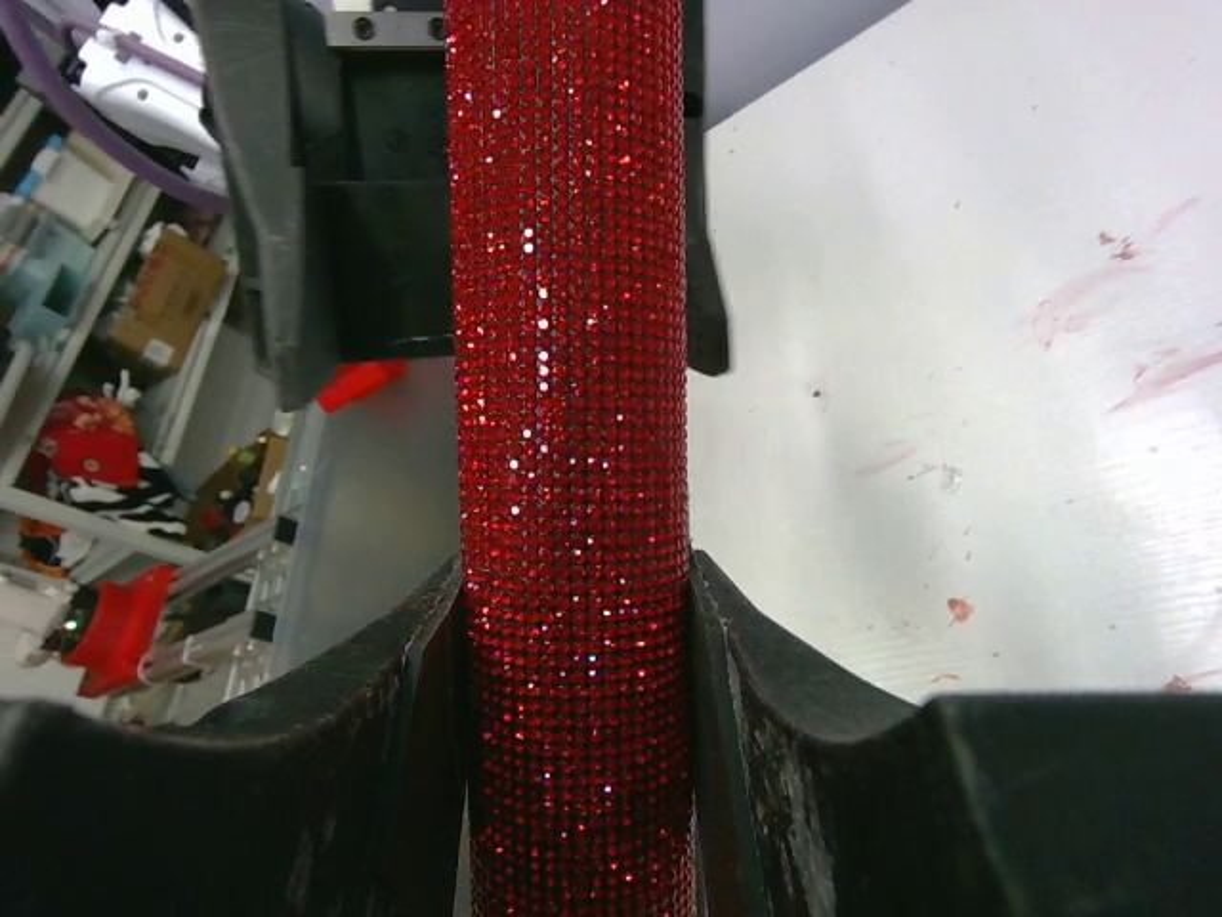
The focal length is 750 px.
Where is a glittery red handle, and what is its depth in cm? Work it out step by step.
Pixel: (566, 86)
Endpoints: (461, 460), (684, 456)
Size in pixels = √((684 − 461)² + (460 − 456)²) = 223 px
True size ≈ 3.4 cm
Depth = focal length × true size ÷ size in pixels = 750 × 3.4 ÷ 223 = 11.4 cm
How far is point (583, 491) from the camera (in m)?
0.11
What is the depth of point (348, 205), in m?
0.20
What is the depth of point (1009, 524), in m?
0.38
